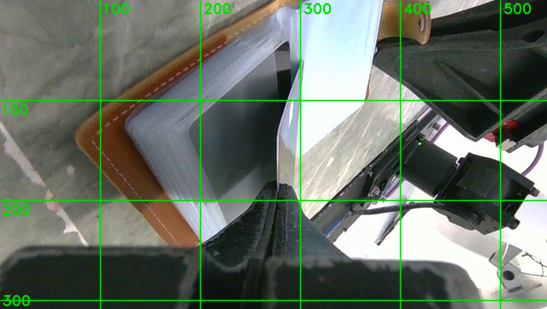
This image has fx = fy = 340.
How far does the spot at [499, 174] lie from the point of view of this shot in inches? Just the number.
15.0

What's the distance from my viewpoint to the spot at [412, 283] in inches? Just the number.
1.2

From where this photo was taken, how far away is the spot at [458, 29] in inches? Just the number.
7.4

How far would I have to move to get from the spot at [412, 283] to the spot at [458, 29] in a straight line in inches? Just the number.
7.9

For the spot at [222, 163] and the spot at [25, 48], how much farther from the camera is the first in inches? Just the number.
1.7

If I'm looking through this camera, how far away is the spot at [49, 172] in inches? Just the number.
4.1

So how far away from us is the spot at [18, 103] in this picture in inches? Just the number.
3.5

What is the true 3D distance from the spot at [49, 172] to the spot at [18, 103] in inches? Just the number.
1.0

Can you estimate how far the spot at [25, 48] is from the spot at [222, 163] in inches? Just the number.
2.6

